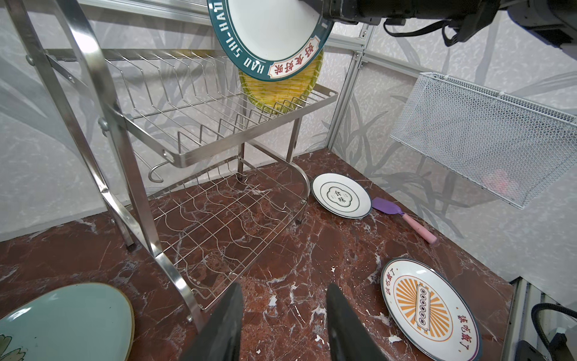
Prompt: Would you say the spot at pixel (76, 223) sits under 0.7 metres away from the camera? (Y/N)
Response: Y

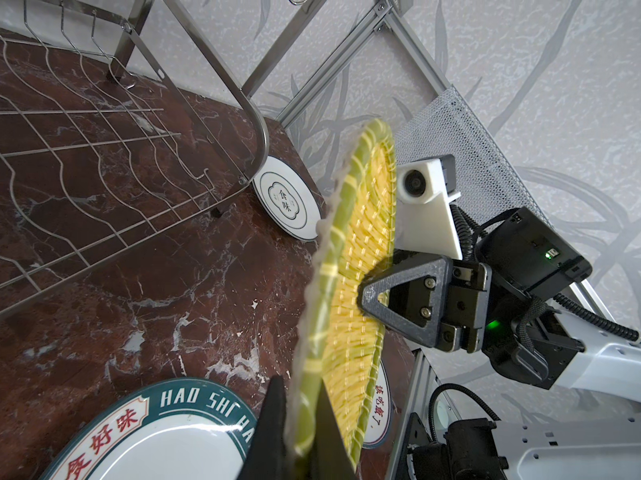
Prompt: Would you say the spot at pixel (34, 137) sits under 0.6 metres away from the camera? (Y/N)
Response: Y

